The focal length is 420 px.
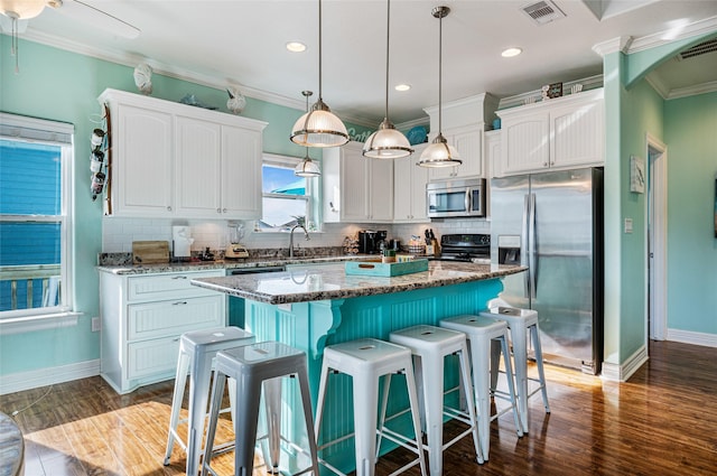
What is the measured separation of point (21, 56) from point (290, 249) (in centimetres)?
290

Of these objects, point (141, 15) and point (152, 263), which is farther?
point (152, 263)

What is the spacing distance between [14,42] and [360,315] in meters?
3.25

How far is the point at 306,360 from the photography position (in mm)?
1811

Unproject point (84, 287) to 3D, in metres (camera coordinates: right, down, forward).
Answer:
(-2.32, 0.42, 3.55)

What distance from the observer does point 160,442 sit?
2.43 meters

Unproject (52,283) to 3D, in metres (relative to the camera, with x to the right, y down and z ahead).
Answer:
(-2.53, 0.38, 3.46)

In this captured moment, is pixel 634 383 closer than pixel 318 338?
No

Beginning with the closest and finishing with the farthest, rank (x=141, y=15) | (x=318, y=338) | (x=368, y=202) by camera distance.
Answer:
(x=318, y=338), (x=141, y=15), (x=368, y=202)

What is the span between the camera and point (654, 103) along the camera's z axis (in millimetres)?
4387

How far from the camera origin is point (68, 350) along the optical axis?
3463 millimetres

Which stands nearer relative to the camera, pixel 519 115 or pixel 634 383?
pixel 634 383

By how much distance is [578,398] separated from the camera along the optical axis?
3.08 meters

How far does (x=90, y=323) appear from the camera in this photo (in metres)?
3.58

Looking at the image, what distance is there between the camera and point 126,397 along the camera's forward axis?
310 cm

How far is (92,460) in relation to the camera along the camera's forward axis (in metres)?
2.23

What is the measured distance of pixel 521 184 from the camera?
13.1ft

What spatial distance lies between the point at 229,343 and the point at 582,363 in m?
3.05

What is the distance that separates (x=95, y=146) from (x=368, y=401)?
122 inches

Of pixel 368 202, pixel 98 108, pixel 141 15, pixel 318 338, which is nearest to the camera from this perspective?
pixel 318 338

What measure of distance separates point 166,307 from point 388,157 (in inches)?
83.8

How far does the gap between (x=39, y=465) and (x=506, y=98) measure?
5.21 metres

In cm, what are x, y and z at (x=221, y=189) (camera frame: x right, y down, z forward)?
(-133, -47, 408)
